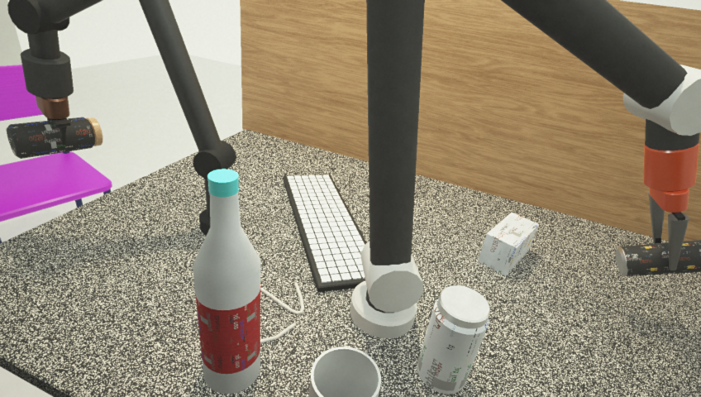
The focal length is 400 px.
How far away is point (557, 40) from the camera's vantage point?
49.9 cm

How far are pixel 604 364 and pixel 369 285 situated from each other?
40.5cm

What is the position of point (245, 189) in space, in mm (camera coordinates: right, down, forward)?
(-260, -22, 999)

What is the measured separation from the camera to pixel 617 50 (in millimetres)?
488

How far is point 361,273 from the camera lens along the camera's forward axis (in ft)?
2.437

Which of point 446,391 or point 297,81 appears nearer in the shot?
point 446,391

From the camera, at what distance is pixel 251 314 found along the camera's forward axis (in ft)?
1.576

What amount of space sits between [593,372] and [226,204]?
609 millimetres

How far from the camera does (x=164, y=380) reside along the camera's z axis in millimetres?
532

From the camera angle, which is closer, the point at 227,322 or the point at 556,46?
the point at 227,322

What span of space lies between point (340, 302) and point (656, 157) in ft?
1.776

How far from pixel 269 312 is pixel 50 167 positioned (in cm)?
155.9

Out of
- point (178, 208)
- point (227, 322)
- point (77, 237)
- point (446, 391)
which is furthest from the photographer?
point (178, 208)

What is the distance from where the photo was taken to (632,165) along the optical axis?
3.181 feet

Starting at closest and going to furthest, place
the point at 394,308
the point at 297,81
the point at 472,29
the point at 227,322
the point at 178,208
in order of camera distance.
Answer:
1. the point at 227,322
2. the point at 394,308
3. the point at 178,208
4. the point at 472,29
5. the point at 297,81

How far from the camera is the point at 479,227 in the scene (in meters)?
0.969

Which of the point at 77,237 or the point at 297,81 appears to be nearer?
the point at 77,237

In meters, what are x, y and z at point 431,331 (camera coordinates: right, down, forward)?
(0.108, 0.177, 0.534)

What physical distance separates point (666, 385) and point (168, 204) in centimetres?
98.0

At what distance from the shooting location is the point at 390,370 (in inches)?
23.09

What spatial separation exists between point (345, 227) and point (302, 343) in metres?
0.312

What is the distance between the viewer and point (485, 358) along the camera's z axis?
0.624m

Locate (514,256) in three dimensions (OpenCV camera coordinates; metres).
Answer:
(0.326, 0.116, 0.798)
